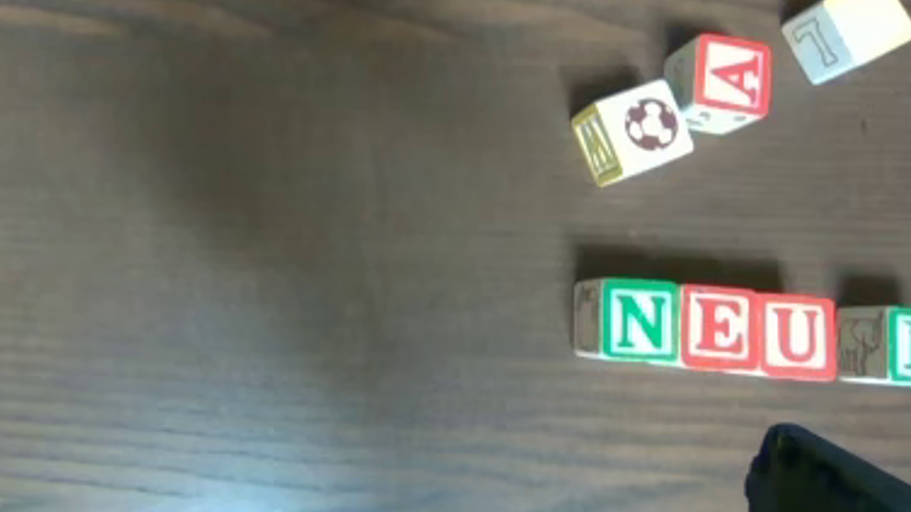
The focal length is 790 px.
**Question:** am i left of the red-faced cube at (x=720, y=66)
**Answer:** yes

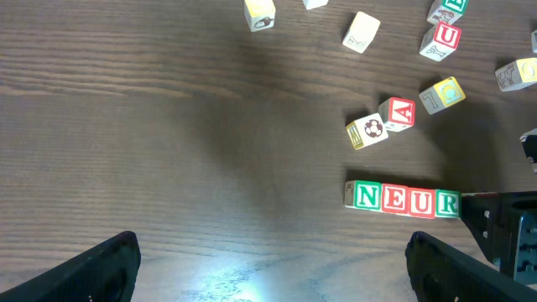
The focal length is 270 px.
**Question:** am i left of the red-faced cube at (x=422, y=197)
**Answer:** yes

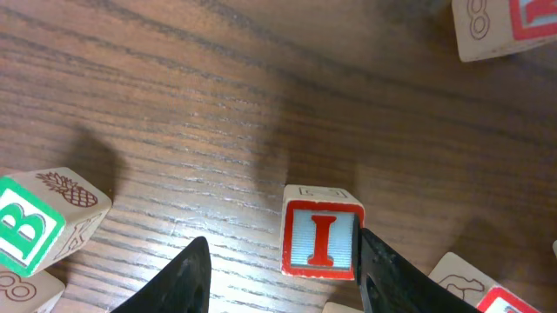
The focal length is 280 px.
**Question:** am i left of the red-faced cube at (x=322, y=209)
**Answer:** yes

